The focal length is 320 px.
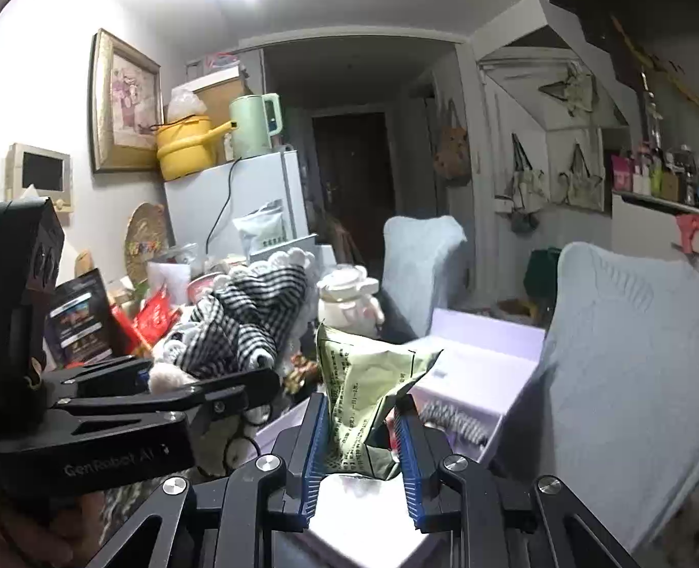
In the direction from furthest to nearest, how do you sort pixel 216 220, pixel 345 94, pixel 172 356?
pixel 345 94 → pixel 216 220 → pixel 172 356

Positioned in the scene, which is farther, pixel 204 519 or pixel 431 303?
pixel 431 303

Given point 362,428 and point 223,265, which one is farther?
point 223,265

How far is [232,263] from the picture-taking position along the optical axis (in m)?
0.85

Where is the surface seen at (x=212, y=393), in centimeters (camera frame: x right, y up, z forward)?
(-5.9, -4.5, 11.9)

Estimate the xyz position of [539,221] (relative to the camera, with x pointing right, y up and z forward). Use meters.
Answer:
(1.319, 0.474, 1.887)

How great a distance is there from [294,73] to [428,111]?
140.9 cm

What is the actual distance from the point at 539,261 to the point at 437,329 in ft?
5.25

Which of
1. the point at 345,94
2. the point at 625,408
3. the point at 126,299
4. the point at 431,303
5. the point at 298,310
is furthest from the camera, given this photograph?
the point at 345,94

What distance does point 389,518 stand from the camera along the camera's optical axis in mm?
249

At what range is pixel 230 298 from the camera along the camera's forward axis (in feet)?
0.54

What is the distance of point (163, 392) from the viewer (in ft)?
0.36

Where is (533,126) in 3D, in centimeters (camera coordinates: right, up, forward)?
(123.9, 113.4, 171.1)

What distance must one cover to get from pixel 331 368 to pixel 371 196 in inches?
154.98

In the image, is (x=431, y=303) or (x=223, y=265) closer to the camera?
(x=431, y=303)

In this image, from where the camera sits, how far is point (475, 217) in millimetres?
1901

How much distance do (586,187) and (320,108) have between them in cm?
305.3

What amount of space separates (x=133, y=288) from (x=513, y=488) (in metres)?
0.82

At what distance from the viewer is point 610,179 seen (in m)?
1.77

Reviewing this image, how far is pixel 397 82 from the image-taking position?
8.705 feet

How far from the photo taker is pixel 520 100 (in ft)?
5.41

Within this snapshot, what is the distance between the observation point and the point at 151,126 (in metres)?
0.89

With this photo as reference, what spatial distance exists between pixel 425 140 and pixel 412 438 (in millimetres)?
3395
